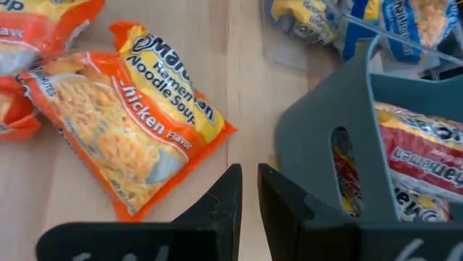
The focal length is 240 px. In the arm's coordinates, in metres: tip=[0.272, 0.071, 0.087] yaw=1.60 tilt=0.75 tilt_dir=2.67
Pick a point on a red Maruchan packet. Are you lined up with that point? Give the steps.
Red Maruchan packet: at (42, 24)
Going straight down, the gripper lands at: (191, 184)
Gap right in the image: about -0.112 m
Gap up in the image: about 0.092 m
Image right, in the arm's axes = (cos(yaw), sin(yaw)) = (cos(1.60), sin(1.60)) = (-0.029, 1.000)
Image up, in the arm's axes = (-sin(yaw), cos(yaw)) = (-1.000, -0.029)
Move = gap right * image right + gap up * image up = -0.112 * (-0.029, 1.000) + 0.092 * (-1.000, -0.029) = (-0.089, -0.115) m
New position = tip + move = (0.272, 0.071) + (-0.089, -0.115) = (0.183, -0.044) m
Length of the move = sqrt((-0.089)^2 + (-0.115)^2) = 0.145 m
Lined up (within 0.02 m)? 0.145 >= 0.02, so no
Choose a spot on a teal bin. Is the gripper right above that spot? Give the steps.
Teal bin: at (336, 106)
Going straight down, the gripper lands at: (191, 184)
Gap right in the image: about 0.084 m
Gap up in the image: about 0.055 m
Image right, in the arm's axes = (cos(yaw), sin(yaw)) = (cos(1.60), sin(1.60)) = (-0.029, 1.000)
Image up, in the arm's axes = (-sin(yaw), cos(yaw)) = (-1.000, -0.029)
Move = gap right * image right + gap up * image up = 0.084 * (-0.029, 1.000) + 0.055 * (-1.000, -0.029) = (-0.057, 0.082) m
New position = tip + move = (0.272, 0.071) + (-0.057, 0.082) = (0.215, 0.153) m
Length of the move = sqrt((-0.057)^2 + 0.082^2) = 0.100 m
Lined up (within 0.02 m)? 0.100 >= 0.02, so no
